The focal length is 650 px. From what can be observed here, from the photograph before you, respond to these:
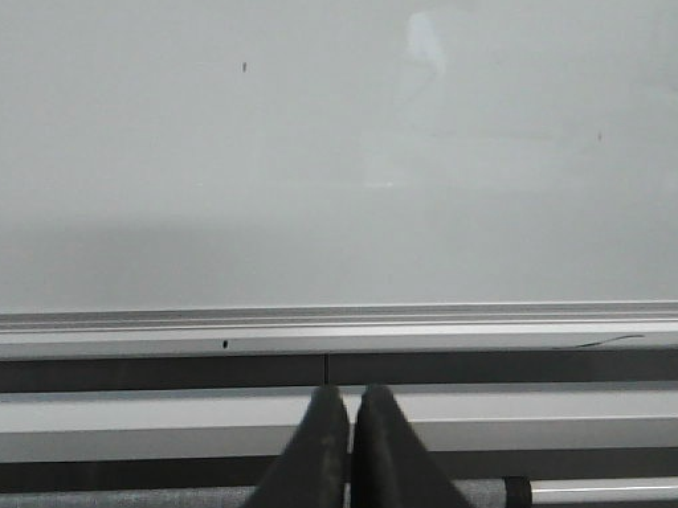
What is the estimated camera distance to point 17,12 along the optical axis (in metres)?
0.243

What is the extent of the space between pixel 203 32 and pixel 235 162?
51mm

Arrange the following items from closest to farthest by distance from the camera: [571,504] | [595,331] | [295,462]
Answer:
[295,462] < [595,331] < [571,504]

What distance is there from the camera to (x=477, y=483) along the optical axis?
28.0 cm

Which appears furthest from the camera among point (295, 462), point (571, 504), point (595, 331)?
point (571, 504)

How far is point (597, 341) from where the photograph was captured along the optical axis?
0.246m

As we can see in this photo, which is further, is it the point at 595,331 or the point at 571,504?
the point at 571,504

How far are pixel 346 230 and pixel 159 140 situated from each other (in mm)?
84

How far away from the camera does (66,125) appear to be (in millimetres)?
258

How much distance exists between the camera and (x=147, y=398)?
258 mm

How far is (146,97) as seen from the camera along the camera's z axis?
25.7cm

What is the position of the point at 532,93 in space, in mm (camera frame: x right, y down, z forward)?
(78, -65, 262)

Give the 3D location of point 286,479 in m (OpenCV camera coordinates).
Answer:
(-0.006, 0.028, 0.081)

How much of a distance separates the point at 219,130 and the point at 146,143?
29 mm

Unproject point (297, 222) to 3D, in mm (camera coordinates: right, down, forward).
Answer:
(-18, -13, 276)

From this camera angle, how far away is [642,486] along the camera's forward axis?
29.1 centimetres

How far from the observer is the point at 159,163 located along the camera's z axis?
265 mm

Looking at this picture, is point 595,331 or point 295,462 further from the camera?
point 595,331

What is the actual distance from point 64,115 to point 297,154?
0.091 metres

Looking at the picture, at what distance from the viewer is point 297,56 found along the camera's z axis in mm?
255

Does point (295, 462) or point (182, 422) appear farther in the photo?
point (182, 422)

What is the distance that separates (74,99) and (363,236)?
0.413 feet

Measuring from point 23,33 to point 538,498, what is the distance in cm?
28.3
